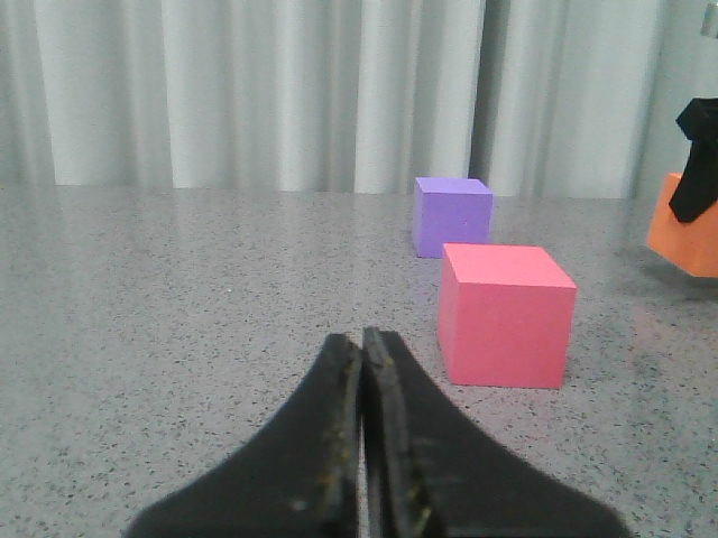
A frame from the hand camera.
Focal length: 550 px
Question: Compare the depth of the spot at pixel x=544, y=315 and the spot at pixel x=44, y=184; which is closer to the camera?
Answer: The nearer to the camera, of the spot at pixel x=544, y=315 and the spot at pixel x=44, y=184, is the spot at pixel x=544, y=315.

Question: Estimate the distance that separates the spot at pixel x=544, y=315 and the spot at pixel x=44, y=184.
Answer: The spot at pixel x=44, y=184 lies at a distance from the spot at pixel x=544, y=315 of about 26.0 inches.

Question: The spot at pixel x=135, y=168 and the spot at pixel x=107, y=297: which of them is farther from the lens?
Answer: Of the spot at pixel x=135, y=168 and the spot at pixel x=107, y=297, the one sitting further away is the spot at pixel x=135, y=168.

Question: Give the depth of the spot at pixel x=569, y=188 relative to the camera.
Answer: The distance from the camera to the spot at pixel x=569, y=188 comes out to 29.1 inches.

